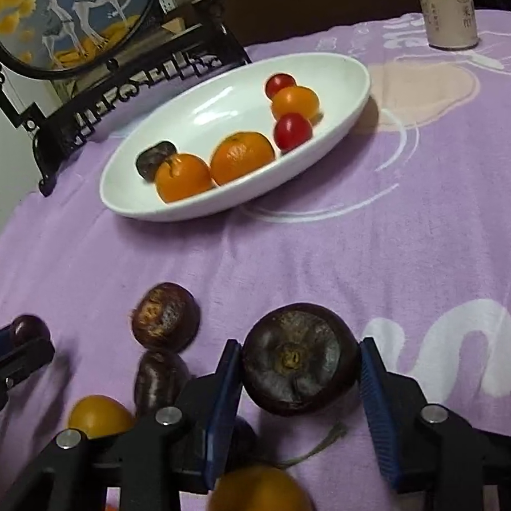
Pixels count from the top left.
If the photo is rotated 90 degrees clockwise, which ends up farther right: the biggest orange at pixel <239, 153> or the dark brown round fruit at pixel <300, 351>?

The biggest orange

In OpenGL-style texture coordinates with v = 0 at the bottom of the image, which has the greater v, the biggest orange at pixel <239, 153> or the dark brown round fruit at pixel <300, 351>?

The biggest orange

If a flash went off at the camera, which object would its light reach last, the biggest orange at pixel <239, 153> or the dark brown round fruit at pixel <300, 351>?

The biggest orange

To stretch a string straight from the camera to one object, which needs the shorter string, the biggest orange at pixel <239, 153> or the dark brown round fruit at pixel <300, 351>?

The dark brown round fruit

